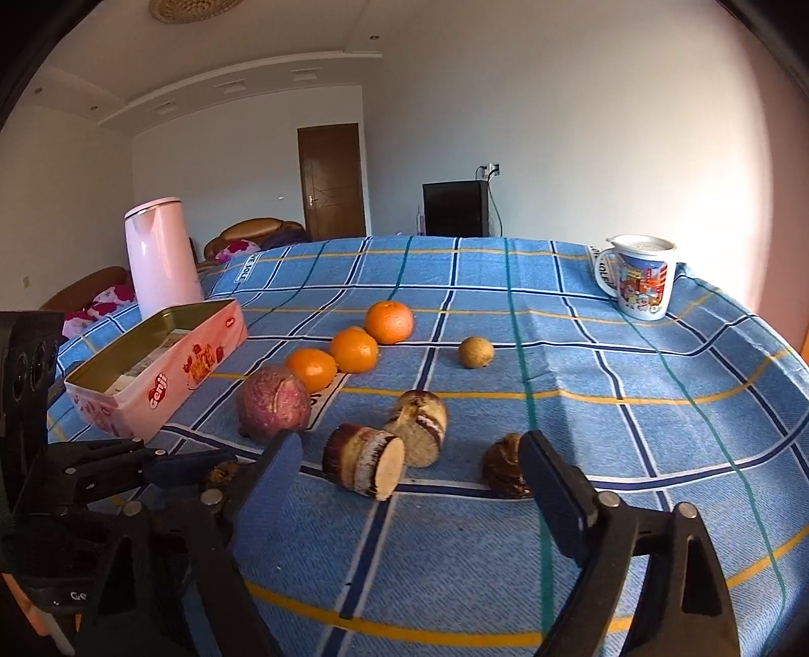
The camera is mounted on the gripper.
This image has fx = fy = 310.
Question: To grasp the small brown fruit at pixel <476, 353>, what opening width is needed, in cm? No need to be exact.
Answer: 3cm

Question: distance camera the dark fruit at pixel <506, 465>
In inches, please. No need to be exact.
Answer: 5in

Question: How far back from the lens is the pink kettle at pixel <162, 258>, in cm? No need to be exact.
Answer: 39cm

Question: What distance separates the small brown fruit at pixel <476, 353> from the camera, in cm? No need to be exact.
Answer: 24cm

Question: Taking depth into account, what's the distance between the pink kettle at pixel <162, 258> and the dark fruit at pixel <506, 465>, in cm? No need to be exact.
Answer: 56cm

